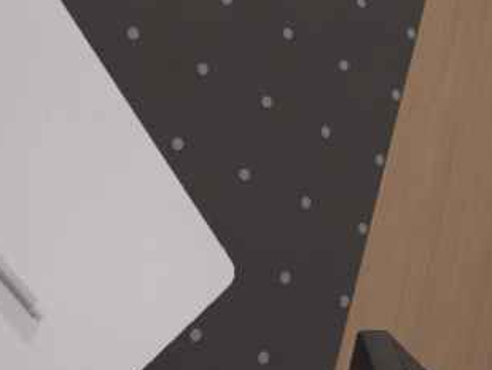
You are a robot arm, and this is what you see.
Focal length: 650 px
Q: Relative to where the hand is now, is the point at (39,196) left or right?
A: Left for the point at (39,196).
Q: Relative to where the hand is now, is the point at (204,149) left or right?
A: Right for the point at (204,149).
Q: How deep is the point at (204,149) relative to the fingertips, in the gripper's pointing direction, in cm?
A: 30.7 centimetres in the pointing direction.
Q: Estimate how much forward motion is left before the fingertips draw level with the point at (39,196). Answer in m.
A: Estimated 0.248 metres.
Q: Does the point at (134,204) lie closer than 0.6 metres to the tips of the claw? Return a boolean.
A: true
